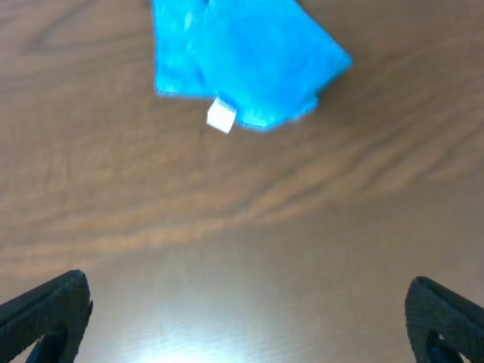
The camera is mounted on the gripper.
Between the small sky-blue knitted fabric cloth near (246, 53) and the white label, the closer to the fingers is the white label.
